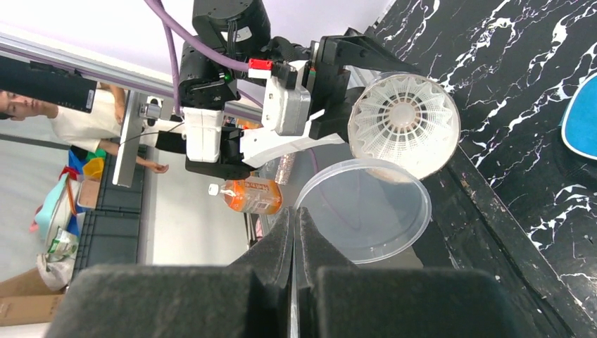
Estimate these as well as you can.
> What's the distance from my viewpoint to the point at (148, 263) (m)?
roughly 2.099 m
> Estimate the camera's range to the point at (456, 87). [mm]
roughly 480 mm
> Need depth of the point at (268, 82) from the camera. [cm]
roughly 26.8 cm
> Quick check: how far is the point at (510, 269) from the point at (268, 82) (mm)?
roughly 376 mm
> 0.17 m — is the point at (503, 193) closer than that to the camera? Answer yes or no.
no
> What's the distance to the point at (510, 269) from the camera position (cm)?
roughly 38.3 cm
